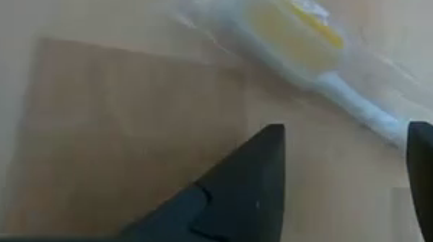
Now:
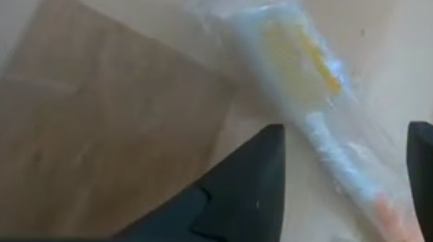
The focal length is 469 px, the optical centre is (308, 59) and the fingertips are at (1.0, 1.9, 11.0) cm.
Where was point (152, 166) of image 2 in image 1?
[185, 170]
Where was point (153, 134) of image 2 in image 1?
[176, 140]
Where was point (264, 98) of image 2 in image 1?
[273, 74]
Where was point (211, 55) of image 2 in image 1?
[207, 50]
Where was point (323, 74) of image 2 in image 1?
[320, 31]
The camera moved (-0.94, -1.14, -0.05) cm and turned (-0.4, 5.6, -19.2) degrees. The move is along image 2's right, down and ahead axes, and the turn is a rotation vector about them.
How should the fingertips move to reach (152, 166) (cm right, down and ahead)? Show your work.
In image 1: (185, 170)
Lens distortion: small
With the camera's turn undone = (185, 170) rotated by (0.4, -5.6, 19.2) degrees = (105, 114)
Shift in y = 114 - 166 = -52 px
Pixels from centre = 114 - 59 = 55 px
Depth = (focal length × move down - pixels from centre × move ahead) / shift = (469 × (-1.14) - 55 × (-0.05)) / (-52) = (-534.66 - (-2.75)) / (-52) = -531.91 / (-52) = 10.2 cm
Right of the camera = (x - centre x) × depth / focal length = (152 - 308) × 10.2 / 469 = -3.4 cm
Down from the camera = (y - centre y) × depth / focal length = (166 - 59) × 10.2 / 469 = 2.3 cm
From the fingertips = (right, down, depth) - fingertips = (-3.4, 2.3, 10.2) - (1.0, 1.9, 11.0) = (-4.4, 0.4, -0.8) cm
Between the fingers? maybe
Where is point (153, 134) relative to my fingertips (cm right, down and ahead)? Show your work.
In image 1: (176, 140)
Lens distortion: small
With the camera's turn undone = (176, 140) rotated by (0.4, -5.6, 19.2) degrees = (106, 82)
Shift in y = 82 - 134 = -52 px
Pixels from centre = 82 - 59 = 23 px
Depth = (focal length × move down - pixels from centre × move ahead) / shift = (469 × (-1.14) - 23 × (-0.05)) / (-52) = (-534.66 - (-1.15)) / (-52) = -533.51 / (-52) = 10.3 cm
Right of the camera = (x - centre x) × depth / focal length = (153 - 308) × 10.3 / 469 = -3.4 cm
Down from the camera = (y - centre y) × depth / focal length = (134 - 59) × 10.3 / 469 = 1.6 cm
From the fingertips = (right, down, depth) - fingertips = (-3.4, 1.6, 10.3) - (1.0, 1.9, 11.0) = (-4.4, -0.3, -0.7) cm
Between the fingers? maybe
